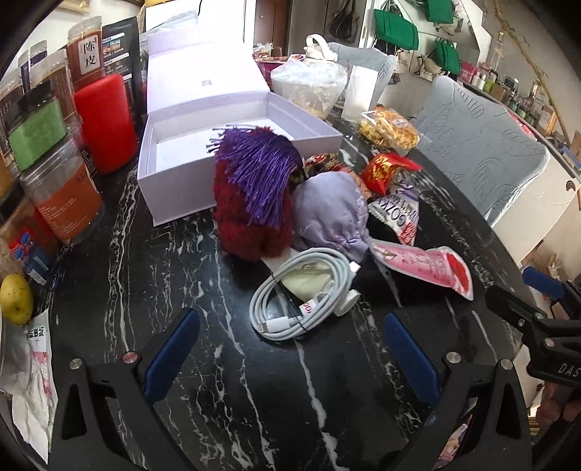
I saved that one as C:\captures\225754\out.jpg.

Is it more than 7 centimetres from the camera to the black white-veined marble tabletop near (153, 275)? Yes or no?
Yes
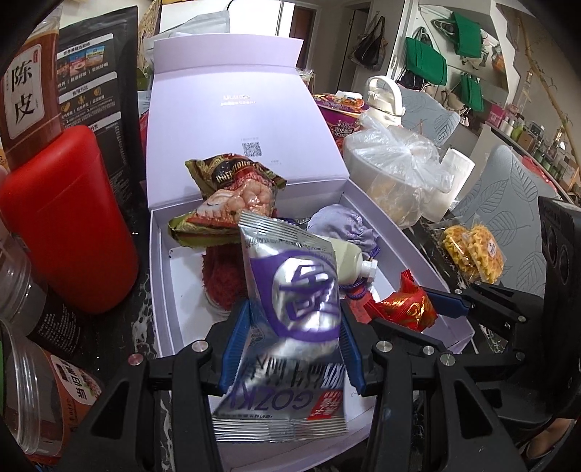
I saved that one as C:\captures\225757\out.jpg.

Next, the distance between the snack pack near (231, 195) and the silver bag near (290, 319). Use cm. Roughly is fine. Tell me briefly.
Roughly 8 centimetres in a straight line.
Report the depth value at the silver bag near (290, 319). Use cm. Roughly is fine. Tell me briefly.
9 centimetres, roughly.
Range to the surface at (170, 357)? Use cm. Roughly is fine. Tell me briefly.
7 centimetres, roughly.
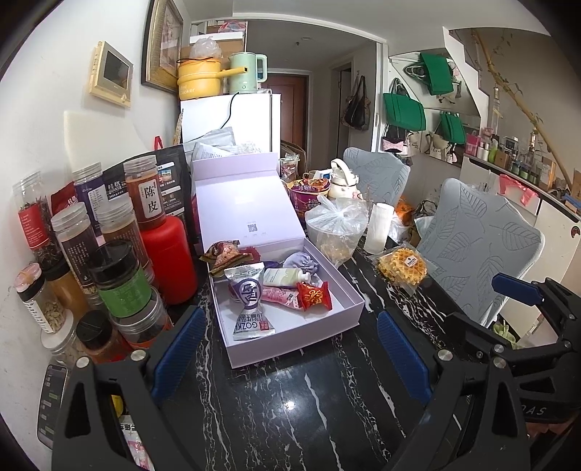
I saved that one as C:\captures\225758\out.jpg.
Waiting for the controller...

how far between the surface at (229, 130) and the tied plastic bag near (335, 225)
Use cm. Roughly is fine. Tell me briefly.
About 46 centimetres apart.
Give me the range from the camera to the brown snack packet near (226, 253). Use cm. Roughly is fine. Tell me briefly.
Depth: 37 centimetres.
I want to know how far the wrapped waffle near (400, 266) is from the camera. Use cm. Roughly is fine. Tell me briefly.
42 centimetres or so.
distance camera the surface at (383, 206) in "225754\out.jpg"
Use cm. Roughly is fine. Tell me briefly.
Approximately 18 centimetres.
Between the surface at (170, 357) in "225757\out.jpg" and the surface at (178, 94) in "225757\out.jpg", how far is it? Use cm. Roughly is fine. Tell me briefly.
Looks like 28 centimetres.
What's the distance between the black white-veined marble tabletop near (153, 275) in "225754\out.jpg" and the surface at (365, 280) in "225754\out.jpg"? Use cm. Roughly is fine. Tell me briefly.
About 18 centimetres, straight-line.
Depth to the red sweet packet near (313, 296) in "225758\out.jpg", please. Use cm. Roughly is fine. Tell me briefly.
It's roughly 37 centimetres from the lens.
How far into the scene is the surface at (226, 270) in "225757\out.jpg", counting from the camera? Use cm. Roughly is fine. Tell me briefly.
It's 14 centimetres away.
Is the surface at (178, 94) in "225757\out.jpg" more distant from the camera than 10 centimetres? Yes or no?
Yes
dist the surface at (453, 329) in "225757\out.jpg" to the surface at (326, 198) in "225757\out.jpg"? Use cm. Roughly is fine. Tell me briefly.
Roughly 20 centimetres in a straight line.
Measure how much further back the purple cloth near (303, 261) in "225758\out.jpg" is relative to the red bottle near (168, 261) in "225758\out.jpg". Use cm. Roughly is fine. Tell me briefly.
About 11 centimetres further away.
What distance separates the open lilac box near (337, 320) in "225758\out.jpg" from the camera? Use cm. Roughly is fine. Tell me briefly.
Around 32 centimetres.
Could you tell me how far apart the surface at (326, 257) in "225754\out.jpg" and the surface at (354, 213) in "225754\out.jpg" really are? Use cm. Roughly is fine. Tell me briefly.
They're about 4 centimetres apart.
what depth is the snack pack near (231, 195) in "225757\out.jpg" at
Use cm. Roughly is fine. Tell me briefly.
13 centimetres, roughly.
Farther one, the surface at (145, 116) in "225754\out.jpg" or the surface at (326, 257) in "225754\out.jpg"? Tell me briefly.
Farther: the surface at (145, 116) in "225754\out.jpg"
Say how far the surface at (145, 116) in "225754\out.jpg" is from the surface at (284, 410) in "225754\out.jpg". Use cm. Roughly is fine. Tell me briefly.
approx 52 centimetres
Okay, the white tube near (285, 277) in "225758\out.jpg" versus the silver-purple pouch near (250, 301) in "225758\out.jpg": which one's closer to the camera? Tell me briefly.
I'd say the silver-purple pouch.
